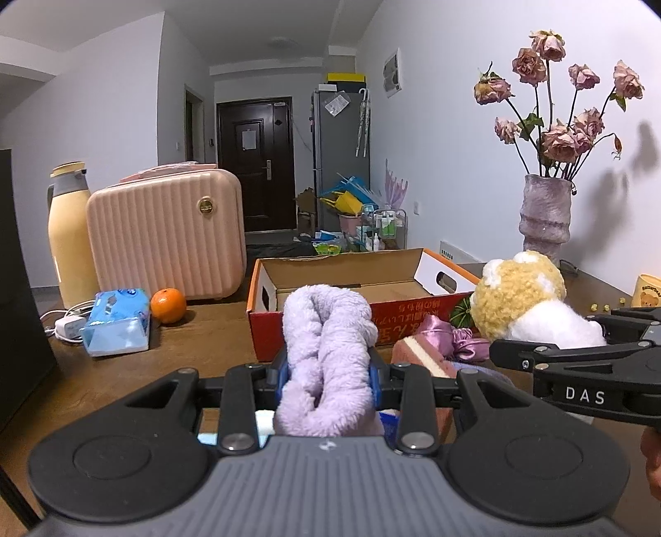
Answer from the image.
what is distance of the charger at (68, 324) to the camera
371 mm
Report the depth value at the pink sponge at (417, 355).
257 mm
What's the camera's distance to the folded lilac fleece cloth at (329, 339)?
126 mm
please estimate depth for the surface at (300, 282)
577 mm
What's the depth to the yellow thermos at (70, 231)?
447 mm
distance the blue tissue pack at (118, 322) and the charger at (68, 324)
141 mm
